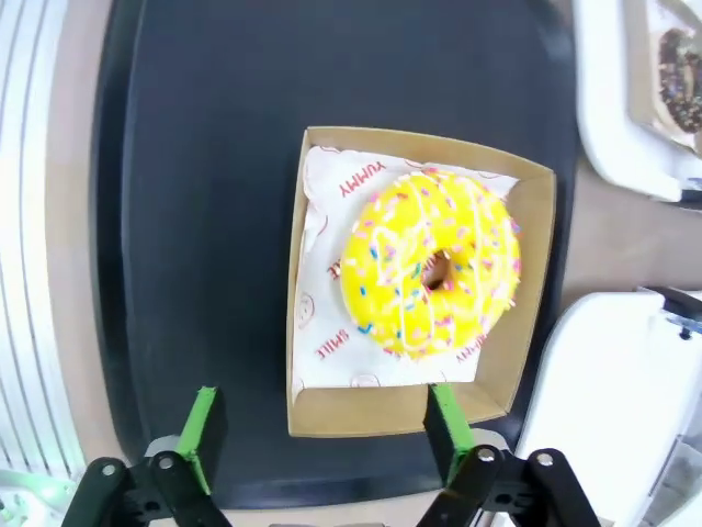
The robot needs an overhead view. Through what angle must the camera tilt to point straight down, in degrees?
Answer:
~18°
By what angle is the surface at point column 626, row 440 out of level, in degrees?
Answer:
~0°
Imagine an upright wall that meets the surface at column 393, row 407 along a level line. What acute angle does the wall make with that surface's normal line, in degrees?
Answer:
~71°
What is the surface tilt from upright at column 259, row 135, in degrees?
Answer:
~88°
